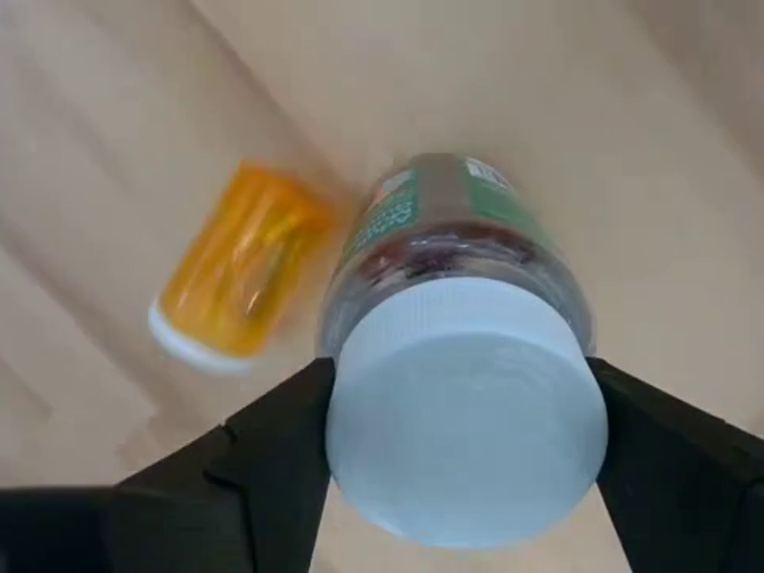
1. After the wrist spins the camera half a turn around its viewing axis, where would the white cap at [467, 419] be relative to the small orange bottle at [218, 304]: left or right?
left
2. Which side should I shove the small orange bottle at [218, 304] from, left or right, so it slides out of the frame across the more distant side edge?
left
